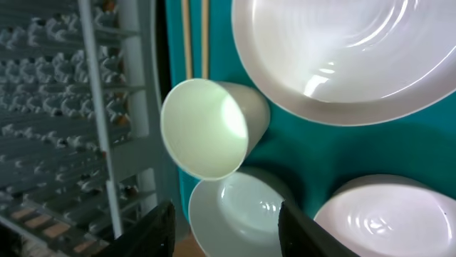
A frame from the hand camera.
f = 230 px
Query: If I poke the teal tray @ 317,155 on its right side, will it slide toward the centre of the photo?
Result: Yes.
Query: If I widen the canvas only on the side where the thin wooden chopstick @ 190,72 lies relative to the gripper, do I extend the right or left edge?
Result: Left.
